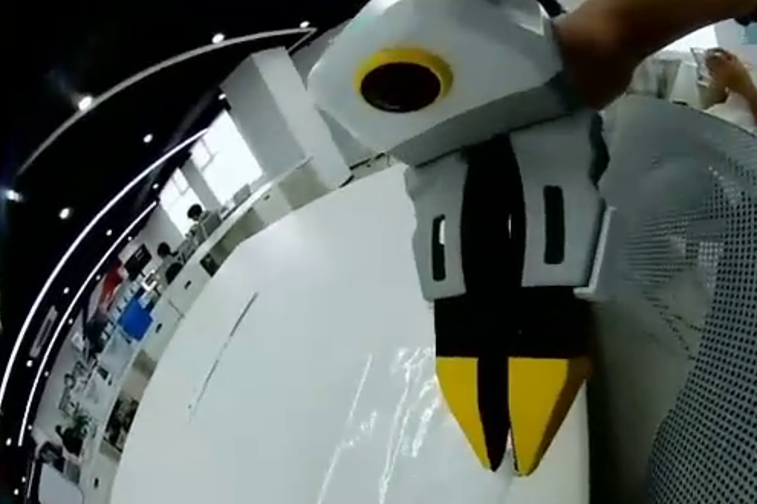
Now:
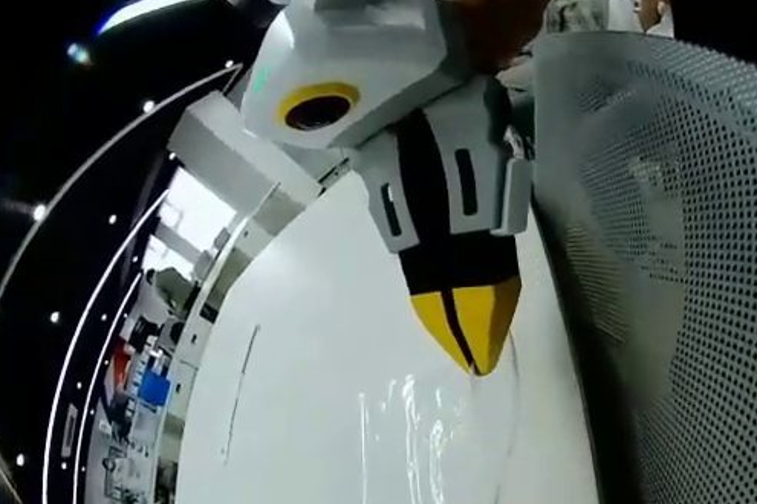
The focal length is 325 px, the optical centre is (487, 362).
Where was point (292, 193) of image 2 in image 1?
[322, 171]
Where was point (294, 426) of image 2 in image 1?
[271, 406]
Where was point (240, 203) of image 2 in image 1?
[270, 166]
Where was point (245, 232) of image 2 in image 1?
[266, 196]
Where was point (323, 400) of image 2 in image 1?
[309, 389]
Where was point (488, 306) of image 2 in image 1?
moved
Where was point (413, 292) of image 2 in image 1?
moved
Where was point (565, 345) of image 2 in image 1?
[577, 399]
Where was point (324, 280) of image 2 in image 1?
[338, 267]
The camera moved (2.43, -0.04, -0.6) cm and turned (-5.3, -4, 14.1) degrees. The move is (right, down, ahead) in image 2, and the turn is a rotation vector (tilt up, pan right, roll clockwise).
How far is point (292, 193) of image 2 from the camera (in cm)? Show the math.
Same point in image 1: (322, 171)
Lens distortion: too large to triangulate
Estimated depth ≈ 320.2 cm
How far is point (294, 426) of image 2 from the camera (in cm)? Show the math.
Same point in image 1: (271, 406)
Lens distortion: too large to triangulate
Estimated depth ≈ 32.5 cm
